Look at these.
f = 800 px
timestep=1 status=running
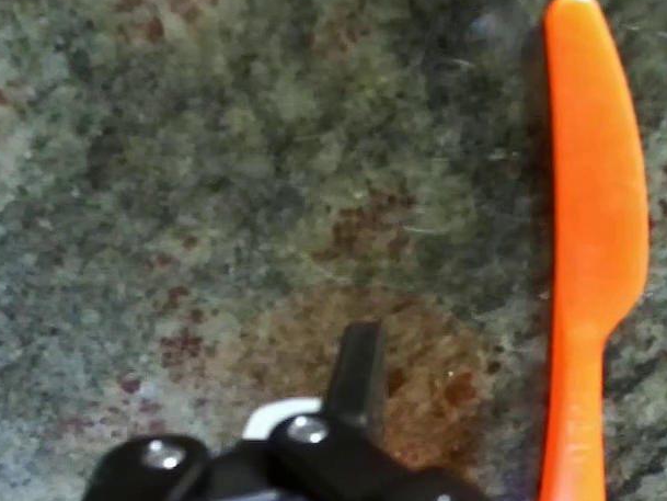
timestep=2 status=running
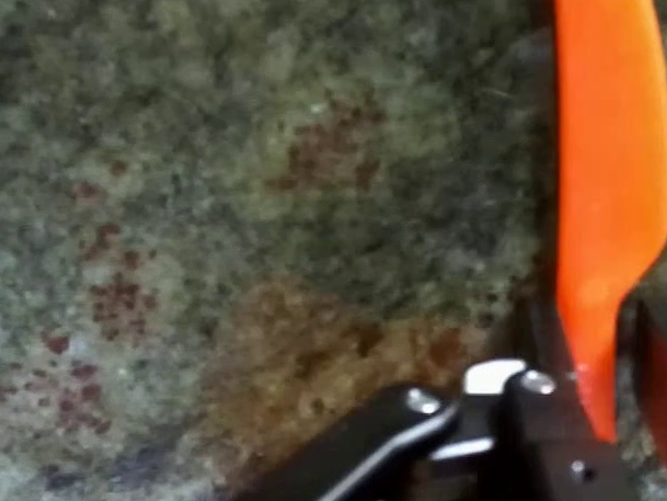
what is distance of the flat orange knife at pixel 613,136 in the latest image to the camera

About 146 millimetres.

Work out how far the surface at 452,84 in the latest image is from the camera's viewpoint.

About 151 millimetres.

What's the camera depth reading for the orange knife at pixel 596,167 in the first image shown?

About 175 millimetres.

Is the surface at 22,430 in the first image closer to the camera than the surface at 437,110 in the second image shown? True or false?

False.

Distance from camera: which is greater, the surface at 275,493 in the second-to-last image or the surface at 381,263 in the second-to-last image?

The surface at 381,263 in the second-to-last image.

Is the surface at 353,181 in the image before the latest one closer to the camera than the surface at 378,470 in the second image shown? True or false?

False.

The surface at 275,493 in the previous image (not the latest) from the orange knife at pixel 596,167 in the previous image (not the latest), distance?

About 106 millimetres.

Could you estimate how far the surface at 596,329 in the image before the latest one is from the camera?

About 187 millimetres.

